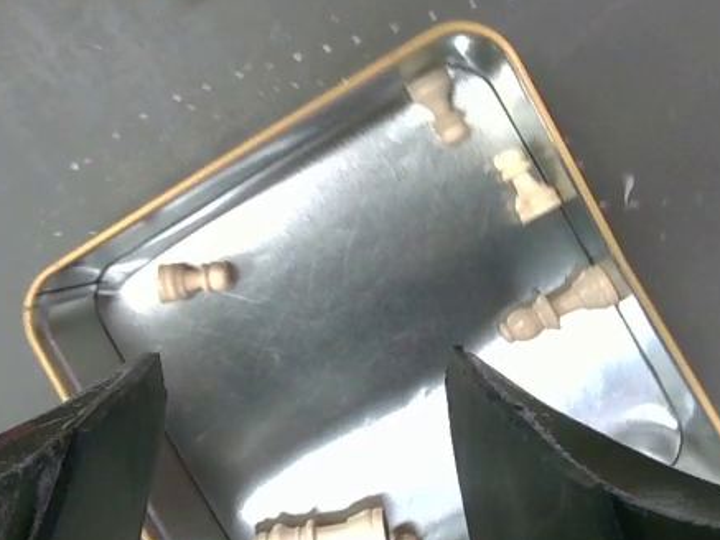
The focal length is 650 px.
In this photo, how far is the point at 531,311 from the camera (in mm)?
241

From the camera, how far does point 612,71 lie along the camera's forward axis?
248mm

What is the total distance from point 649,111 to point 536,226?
0.197 ft

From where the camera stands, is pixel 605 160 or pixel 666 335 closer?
pixel 666 335

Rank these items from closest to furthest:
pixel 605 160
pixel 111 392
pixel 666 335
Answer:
pixel 111 392 < pixel 666 335 < pixel 605 160

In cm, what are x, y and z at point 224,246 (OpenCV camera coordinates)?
(-5.4, -1.0, 25.7)

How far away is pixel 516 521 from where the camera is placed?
10.0cm

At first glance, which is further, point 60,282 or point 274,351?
point 274,351

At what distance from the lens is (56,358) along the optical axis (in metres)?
0.21

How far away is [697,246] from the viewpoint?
25.1 cm

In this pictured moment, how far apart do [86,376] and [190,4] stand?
15.0 cm

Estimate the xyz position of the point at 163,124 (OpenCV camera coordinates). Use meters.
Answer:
(-0.080, -0.059, 0.258)

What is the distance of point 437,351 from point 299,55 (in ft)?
0.42

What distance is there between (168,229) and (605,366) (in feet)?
0.59

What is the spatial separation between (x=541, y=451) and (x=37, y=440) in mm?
72

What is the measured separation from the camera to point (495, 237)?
0.825ft

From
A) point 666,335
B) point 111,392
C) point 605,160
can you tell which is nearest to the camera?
point 111,392

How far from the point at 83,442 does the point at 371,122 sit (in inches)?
7.24

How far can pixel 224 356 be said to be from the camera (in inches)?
10.26

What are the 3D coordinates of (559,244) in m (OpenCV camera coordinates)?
(0.076, -0.010, 0.250)

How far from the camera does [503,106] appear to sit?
0.807ft

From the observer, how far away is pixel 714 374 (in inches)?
9.98

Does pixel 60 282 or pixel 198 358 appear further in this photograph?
pixel 198 358
